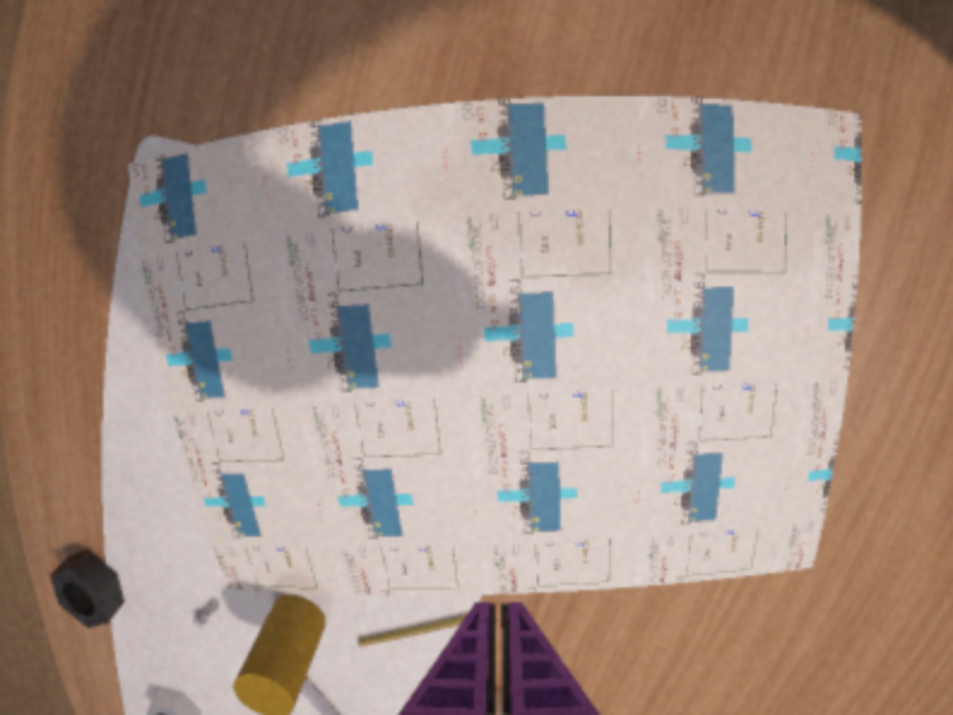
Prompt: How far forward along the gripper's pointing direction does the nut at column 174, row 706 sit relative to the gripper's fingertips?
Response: approx. 117 mm

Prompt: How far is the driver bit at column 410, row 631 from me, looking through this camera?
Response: approx. 274 mm

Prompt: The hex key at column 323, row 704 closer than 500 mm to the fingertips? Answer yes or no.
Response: yes

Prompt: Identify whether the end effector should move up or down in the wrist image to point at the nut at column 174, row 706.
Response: down

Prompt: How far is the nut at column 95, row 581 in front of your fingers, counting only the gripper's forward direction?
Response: approx. 113 mm

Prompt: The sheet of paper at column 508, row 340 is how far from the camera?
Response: approx. 224 mm

